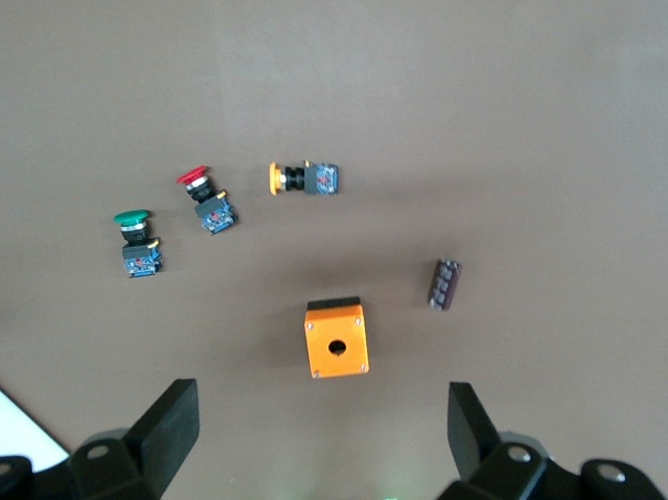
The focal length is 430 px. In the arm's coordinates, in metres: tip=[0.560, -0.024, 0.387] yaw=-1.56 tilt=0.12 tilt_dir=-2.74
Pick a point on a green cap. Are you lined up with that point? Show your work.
Green cap: at (130, 218)
Where the gripper would land: (330, 216)
Gap right in the image ≈ -0.238 m
Gap up in the image ≈ 0.008 m
Image right, in the arm's axes = (cos(yaw), sin(yaw)) = (cos(-1.56), sin(-1.56)) = (0.011, -1.000)
Image up, in the arm's axes = (-sin(yaw), cos(yaw)) = (1.000, 0.011)
Move = gap right * image right + gap up * image up = -0.238 * (0.011, -1.000) + 0.008 * (1.000, 0.011) = (0.005, 0.238) m
Goal = tip + move = (0.560, -0.024) + (0.005, 0.238) = (0.565, 0.214) m
Length of the move = sqrt(0.005^2 + 0.238^2) = 0.238 m
Lined up (within 0.02 m)? 0.238 >= 0.02, so no
